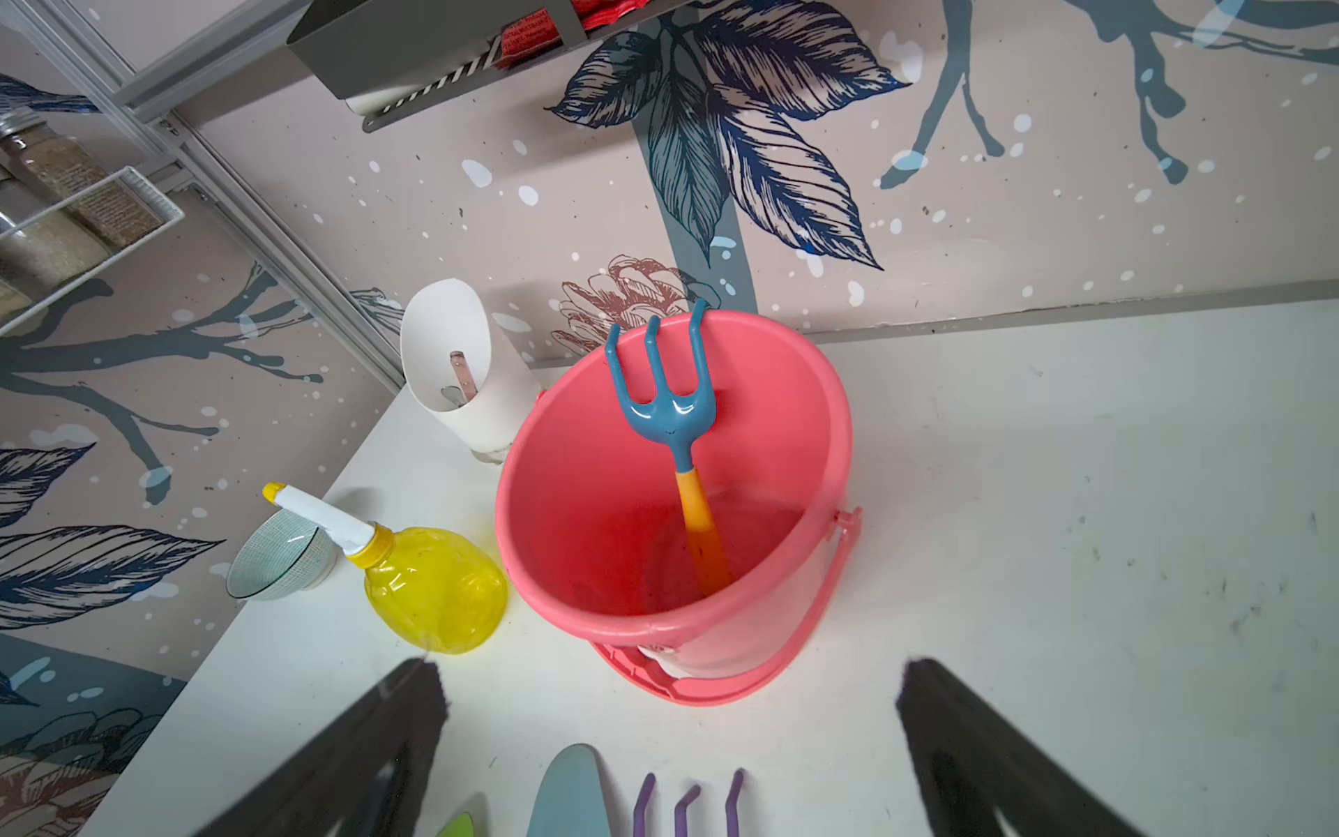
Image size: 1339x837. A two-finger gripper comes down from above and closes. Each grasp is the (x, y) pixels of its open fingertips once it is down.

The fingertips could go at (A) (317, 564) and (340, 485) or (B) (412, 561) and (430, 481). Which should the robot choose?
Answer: A

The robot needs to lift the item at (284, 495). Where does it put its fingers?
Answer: [[321, 552], [362, 505]]

